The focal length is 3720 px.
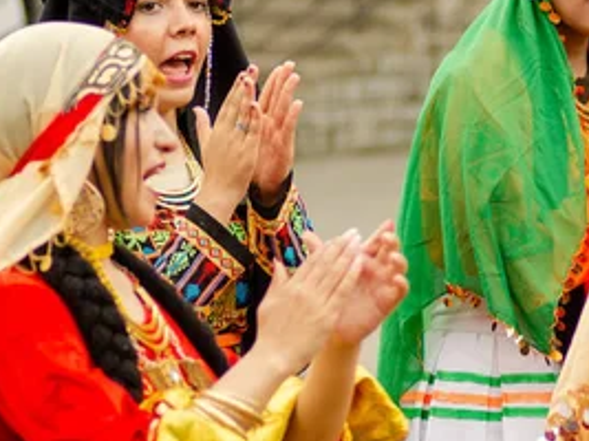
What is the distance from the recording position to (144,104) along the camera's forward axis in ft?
18.5

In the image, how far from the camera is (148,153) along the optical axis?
5.66m

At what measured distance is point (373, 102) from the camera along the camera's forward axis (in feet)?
87.6

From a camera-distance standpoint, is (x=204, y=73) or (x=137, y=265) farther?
(x=204, y=73)

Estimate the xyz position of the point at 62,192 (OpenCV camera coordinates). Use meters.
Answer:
(-0.34, -0.04, 5.46)

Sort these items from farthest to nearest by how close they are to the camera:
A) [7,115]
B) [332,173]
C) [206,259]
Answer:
[332,173] → [206,259] → [7,115]

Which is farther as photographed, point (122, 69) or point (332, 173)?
point (332, 173)

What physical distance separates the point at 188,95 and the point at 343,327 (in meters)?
2.07

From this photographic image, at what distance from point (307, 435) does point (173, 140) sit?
50 centimetres

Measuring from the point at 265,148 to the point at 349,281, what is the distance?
1932 millimetres

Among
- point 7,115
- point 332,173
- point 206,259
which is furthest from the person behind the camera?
point 332,173

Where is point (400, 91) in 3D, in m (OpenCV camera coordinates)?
(0.77, -0.93, 26.92)

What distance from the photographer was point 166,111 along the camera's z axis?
24.6 ft

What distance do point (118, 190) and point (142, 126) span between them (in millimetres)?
104

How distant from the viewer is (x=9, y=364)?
529 cm

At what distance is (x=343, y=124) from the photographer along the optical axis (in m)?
26.1

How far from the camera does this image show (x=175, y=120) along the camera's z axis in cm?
774

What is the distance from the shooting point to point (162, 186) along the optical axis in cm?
750

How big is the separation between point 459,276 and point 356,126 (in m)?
17.8

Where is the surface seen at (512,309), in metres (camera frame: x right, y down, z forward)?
(0.49, 0.20, 8.31)

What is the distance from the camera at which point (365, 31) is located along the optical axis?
91.2 feet

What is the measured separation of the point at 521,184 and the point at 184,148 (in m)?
0.99

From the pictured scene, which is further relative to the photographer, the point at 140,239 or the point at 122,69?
the point at 140,239
